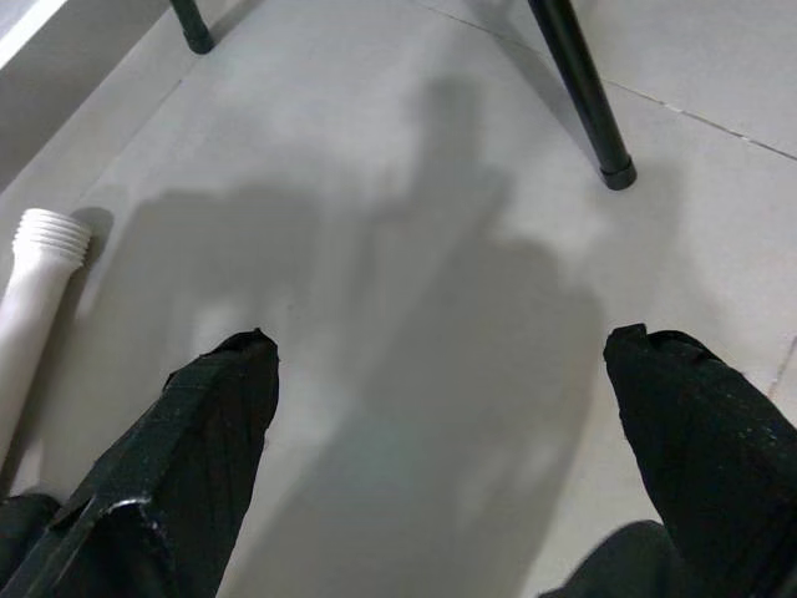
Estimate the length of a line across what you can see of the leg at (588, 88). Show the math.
Physical span ≈ 2.0 cm
Opposite edges: (571, 96), (600, 84)
Apparent span = √((600 − 571)² + (96 − 84)²) = 31 px
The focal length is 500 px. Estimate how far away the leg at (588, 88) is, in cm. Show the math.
Depth = focal length × physical span / apparent span = 500 × 2.0 / 31 = 32.3 cm
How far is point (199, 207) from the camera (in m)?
0.475
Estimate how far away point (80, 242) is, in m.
0.476
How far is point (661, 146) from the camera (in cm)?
41.8
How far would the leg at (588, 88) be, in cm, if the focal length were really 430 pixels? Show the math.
Depth = focal length × physical span / apparent span = 430 × 2.0 / 31 = 27.7 cm
